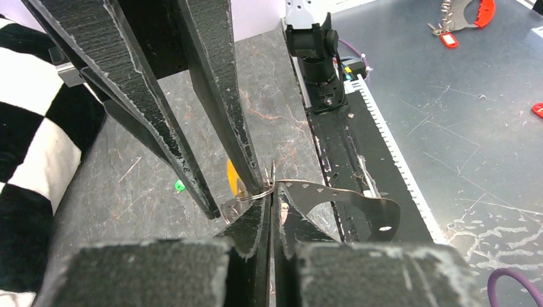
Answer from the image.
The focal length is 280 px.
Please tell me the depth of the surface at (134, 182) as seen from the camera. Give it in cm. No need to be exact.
56 cm.
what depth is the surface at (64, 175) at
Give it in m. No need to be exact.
0.55 m.
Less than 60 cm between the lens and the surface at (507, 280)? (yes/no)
Yes.
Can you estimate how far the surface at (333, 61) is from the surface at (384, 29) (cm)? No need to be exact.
20 cm.
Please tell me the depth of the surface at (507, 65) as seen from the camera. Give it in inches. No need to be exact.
20 in.
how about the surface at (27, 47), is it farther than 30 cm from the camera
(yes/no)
Yes.
